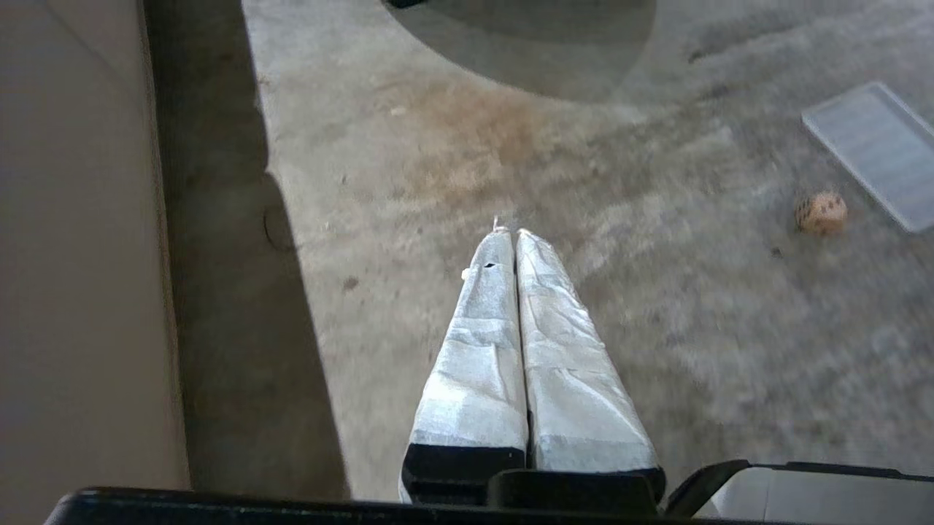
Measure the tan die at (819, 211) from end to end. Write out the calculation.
True size ≈ 6.7 cm
Opposite edges: (815, 193), (826, 234)
Apparent size = √((826 - 815)² + (234 - 193)²) = 42 px
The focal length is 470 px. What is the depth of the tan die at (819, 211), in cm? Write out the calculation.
Depth = focal length · true size / apparent size = 470 · 6.7 / 42 = 75.0 cm
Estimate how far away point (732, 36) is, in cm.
93.8
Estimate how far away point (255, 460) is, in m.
0.647
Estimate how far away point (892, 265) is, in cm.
74.2
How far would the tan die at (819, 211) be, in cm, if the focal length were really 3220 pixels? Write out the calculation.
Depth = focal length · true size / apparent size = 3220 · 6.7 / 42 = 513.7 cm
